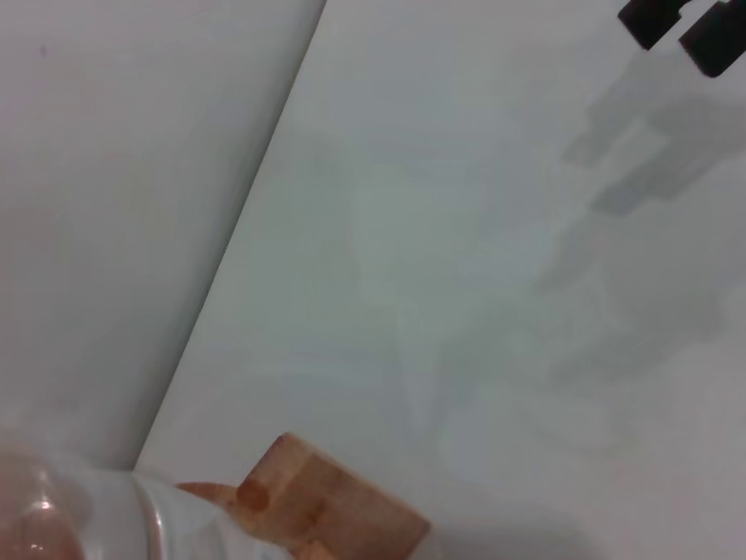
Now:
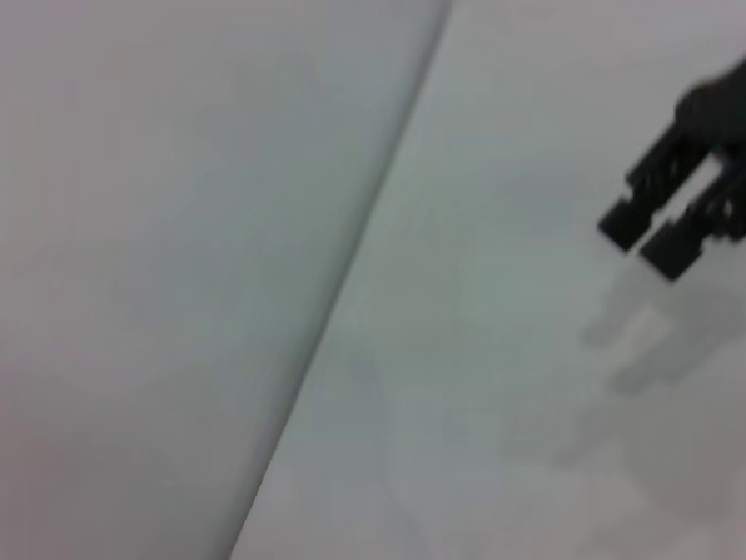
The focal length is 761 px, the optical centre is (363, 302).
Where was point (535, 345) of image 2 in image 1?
[514, 165]
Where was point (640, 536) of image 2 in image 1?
[618, 359]
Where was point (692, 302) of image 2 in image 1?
[687, 121]
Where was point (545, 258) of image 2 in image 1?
[528, 71]
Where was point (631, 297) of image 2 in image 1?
[622, 115]
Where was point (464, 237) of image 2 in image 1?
[438, 45]
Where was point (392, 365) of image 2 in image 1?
[355, 184]
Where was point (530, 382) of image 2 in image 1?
[507, 204]
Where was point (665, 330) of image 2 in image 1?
[656, 150]
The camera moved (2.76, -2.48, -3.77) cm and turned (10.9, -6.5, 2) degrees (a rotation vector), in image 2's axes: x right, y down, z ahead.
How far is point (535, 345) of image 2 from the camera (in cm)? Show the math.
In image 1: (514, 165)
Lens distortion: small
With the camera's turn undone = (514, 165) rotated by (-10.9, 6.5, -2) degrees = (601, 303)
Disparity in x = 601 − 535 = 66 px
Pixels from centre = 601 − 363 = 238 px
Depth = (focal length × move right − pixels from centre × move ahead) ÷ disparity = (761 × 2.76 − 238 × (-3.77)) ÷ 66 = (2100.36 − (-897.26)) ÷ 66 = 2997.62 ÷ 66 = 45.4 cm
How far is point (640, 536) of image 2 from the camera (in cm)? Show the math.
In image 1: (618, 359)
Lens distortion: small
With the camera's turn undone = (618, 359) rotated by (-10.9, 6.5, -2) degrees = (734, 504)
Disparity in x = 734 − 640 = 94 px
Pixels from centre = 734 − 363 = 371 px
Depth = (focal length × move right − pixels from centre × move ahead) ÷ disparity = (761 × 2.76 − 371 × (-3.77)) ÷ 94 = (2100.36 − (-1398.67)) ÷ 94 = 3499.03 ÷ 94 = 37.2 cm
